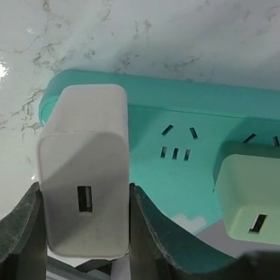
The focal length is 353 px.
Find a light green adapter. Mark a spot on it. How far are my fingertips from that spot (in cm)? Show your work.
Where the fingertips would meet: pixel (89, 195), depth ≈ 14.9 cm
Light green adapter: pixel (272, 203), depth ≈ 14.8 cm
Ahead = object depth - fingertip depth = 14.8 - 14.9 = -0.1 cm
Right of the fingertips ≈ 7.7 cm
Down from the fingertips ≈ 0.3 cm
Straight-line distance = √(ahead² + right² + down²) = √((-0.1)² + 7.7² + 0.3²) = 7.7 cm
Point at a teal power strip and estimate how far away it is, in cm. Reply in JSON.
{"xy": [184, 131], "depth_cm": 18.1}
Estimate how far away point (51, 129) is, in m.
0.119
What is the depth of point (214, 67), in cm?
18.8
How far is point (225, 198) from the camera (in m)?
0.167
